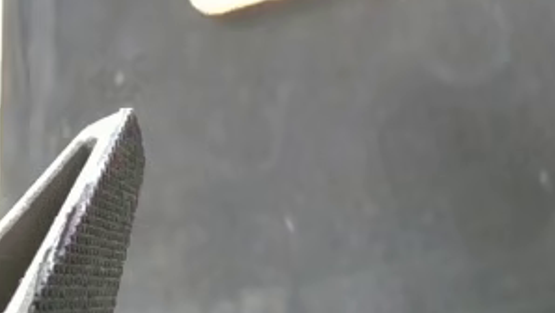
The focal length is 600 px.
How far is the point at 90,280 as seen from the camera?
9.9 cm

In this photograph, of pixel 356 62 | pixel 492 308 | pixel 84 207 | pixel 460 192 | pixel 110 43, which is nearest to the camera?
pixel 84 207

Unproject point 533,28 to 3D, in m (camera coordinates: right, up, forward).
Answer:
(0.188, 0.093, 0.427)

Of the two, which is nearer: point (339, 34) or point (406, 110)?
point (406, 110)

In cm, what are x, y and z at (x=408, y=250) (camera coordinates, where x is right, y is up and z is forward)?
(8.4, -6.0, 38.3)

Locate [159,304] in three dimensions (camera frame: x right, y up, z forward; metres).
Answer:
(-0.077, -0.098, 0.406)

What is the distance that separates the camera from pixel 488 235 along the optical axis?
375mm

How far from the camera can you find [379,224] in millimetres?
394

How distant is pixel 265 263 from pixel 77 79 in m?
0.226

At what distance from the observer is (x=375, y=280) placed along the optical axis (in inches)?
14.97

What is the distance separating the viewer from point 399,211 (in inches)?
15.51

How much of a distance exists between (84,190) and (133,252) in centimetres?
33.7

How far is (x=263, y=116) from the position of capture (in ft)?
1.462

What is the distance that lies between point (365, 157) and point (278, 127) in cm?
6.9

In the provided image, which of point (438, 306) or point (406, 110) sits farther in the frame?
point (406, 110)

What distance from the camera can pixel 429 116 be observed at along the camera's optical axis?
1.368ft

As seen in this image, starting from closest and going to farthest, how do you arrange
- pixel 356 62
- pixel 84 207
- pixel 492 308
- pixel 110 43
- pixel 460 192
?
pixel 84 207, pixel 492 308, pixel 460 192, pixel 356 62, pixel 110 43

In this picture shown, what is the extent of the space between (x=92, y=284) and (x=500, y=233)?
0.325 metres

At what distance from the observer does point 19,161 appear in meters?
0.474

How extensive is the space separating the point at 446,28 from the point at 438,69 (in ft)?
0.120

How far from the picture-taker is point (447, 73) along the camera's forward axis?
427mm

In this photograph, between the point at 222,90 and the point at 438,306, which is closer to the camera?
the point at 438,306

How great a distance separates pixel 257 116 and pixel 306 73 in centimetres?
4.9
